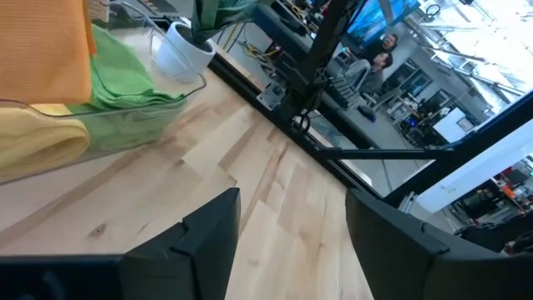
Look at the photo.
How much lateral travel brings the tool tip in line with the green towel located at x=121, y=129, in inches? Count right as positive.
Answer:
-6.5
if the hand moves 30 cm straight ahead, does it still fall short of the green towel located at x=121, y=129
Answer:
no
